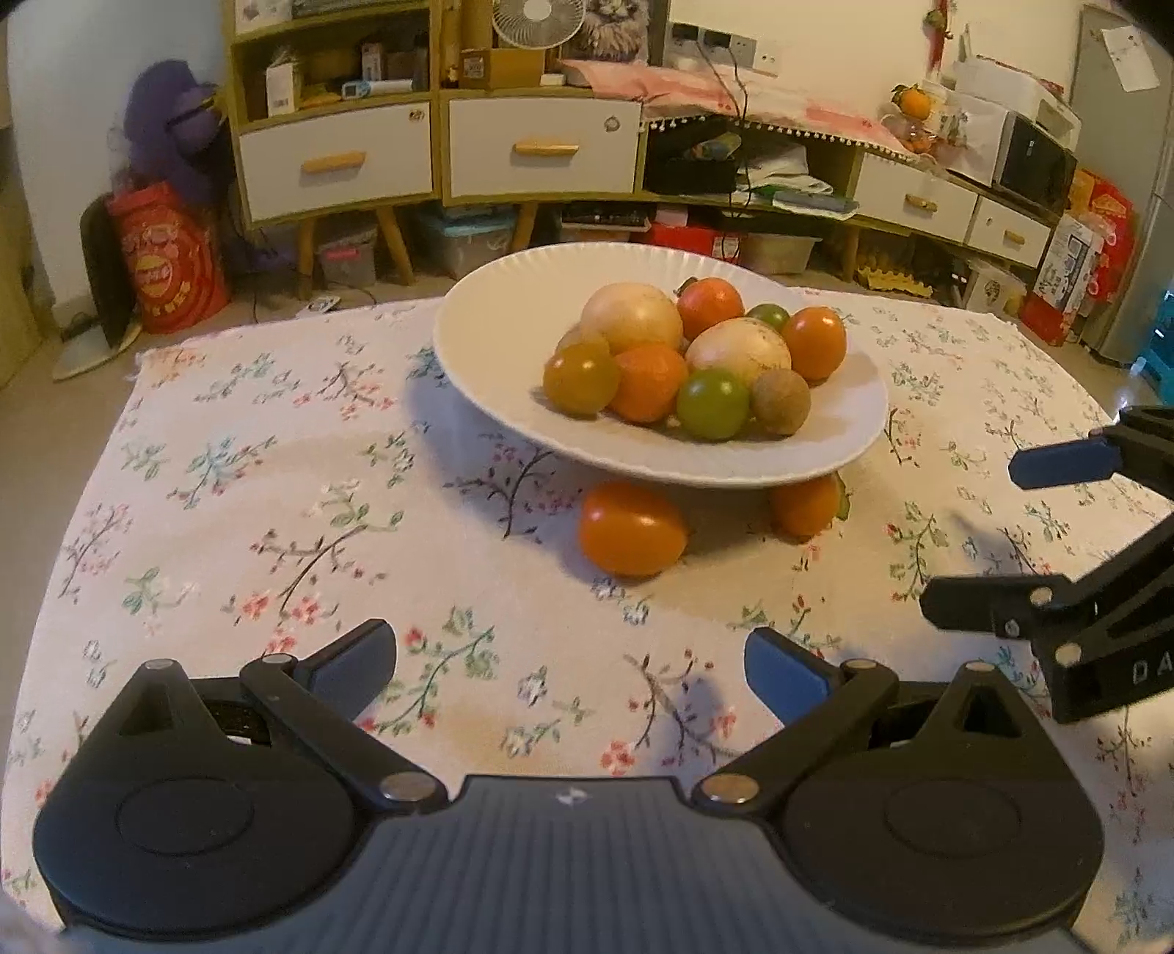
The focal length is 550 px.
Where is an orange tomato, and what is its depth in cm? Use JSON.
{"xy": [633, 531], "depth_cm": 17.8}
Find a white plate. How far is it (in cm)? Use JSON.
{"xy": [503, 319], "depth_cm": 25.3}
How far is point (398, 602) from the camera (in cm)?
17.5
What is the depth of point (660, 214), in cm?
102.5
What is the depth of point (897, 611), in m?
0.184
